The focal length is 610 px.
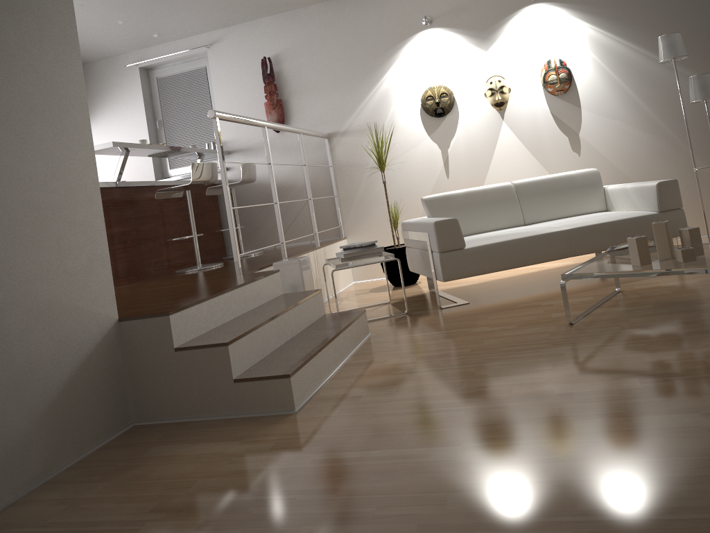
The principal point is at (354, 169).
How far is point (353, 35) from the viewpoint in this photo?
5.99 metres

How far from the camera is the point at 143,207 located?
16.5ft

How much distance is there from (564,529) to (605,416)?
0.64 meters

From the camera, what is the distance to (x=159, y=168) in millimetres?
6694

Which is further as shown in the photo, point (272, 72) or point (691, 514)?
point (272, 72)

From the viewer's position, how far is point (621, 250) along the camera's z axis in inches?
131

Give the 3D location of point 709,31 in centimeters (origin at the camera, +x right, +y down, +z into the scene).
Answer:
(301, -117, 515)

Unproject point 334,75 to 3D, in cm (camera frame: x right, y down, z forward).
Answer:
(-20, -93, 603)

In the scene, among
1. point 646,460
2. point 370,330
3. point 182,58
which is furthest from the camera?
point 182,58

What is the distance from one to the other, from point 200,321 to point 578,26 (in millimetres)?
4279

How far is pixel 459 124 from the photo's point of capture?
571 cm

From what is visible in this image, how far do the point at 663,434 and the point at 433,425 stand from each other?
700mm

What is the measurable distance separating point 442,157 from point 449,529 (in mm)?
4487

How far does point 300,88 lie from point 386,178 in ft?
4.17

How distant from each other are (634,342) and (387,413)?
1.13 meters

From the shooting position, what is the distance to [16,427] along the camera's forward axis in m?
2.04

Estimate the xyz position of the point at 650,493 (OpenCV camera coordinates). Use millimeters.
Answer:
(686, 754, 1412)

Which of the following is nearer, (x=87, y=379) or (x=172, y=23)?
(x=87, y=379)

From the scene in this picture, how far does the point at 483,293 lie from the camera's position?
4253mm

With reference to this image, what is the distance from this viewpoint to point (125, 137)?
6.67 m

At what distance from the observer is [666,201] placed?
4128 millimetres

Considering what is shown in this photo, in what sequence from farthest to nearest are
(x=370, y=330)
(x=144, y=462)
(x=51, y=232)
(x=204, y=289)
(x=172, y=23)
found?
1. (x=172, y=23)
2. (x=370, y=330)
3. (x=204, y=289)
4. (x=51, y=232)
5. (x=144, y=462)
